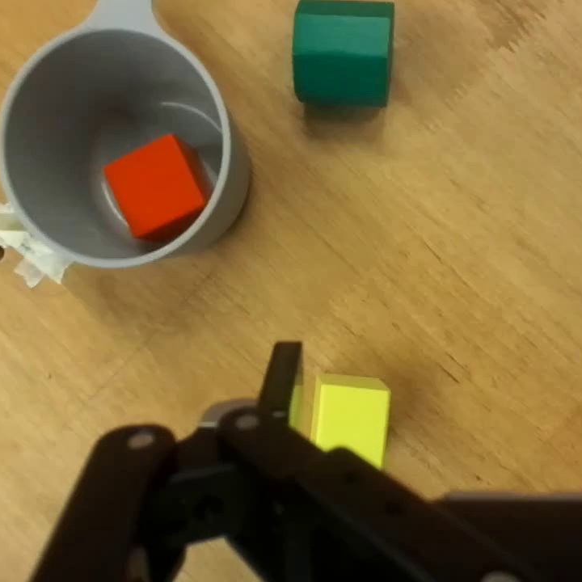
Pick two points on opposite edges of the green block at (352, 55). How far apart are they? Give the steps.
Real size ≈ 3.8 cm
Opposite edges: (292, 52), (391, 57)
Apparent size = √((391 - 292)² + (57 - 52)²) = 99 px
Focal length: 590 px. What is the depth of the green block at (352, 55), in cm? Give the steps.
Distance = focal length · real size / apparent size = 590 · 3.8 / 99 = 22.6 cm
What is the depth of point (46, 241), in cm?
21.3
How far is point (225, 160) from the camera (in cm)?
20.8
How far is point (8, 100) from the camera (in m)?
0.21
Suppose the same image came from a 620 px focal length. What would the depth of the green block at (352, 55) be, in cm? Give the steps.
Distance = focal length · real size / apparent size = 620 · 3.8 / 99 = 23.8 cm
